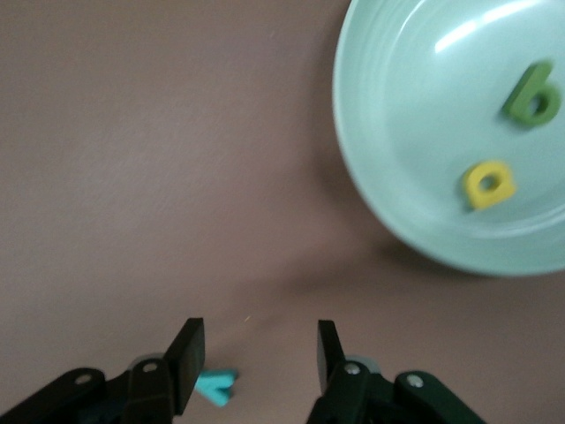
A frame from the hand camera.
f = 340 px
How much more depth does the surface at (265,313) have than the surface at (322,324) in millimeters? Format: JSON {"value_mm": 77}
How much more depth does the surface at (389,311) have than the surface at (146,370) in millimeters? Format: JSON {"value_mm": 108}
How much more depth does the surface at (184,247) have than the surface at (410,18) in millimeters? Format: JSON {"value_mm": 37}
